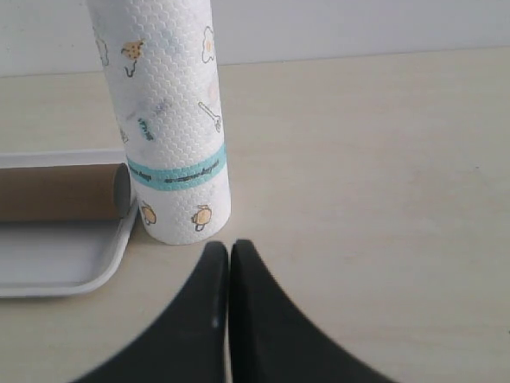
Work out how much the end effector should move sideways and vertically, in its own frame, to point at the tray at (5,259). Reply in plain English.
The in-plane displacement from the gripper axis to the tray at (5,259) amounts to 19.1 centimeters left and 13.8 centimeters down.

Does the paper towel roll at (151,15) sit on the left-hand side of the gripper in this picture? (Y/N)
Y

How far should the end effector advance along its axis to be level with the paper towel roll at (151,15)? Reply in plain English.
Projected onto the approach axis, the distance from the fingertips to the paper towel roll at (151,15) comes to 17.1 centimeters.

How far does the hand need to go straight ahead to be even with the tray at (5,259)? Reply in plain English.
For the fingertips to be even with the tray at (5,259), the arm must advance 21.6 centimeters.

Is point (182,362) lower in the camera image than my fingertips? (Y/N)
Y.

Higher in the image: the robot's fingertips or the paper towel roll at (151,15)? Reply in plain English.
The paper towel roll at (151,15) is higher in the image.

